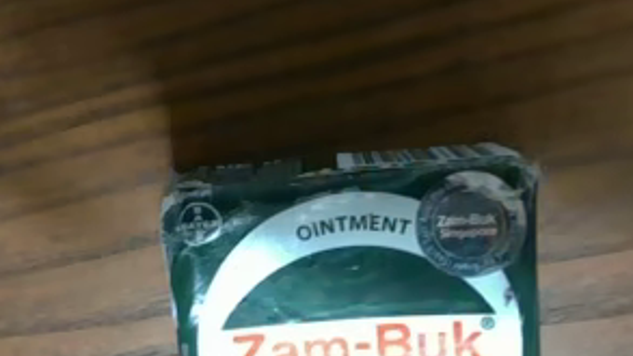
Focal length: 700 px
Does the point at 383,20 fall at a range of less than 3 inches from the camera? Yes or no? no
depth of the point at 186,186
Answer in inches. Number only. 4.6
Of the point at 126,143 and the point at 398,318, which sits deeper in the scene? point at 126,143
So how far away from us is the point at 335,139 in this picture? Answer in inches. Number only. 5.4
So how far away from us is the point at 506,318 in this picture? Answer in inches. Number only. 4.6
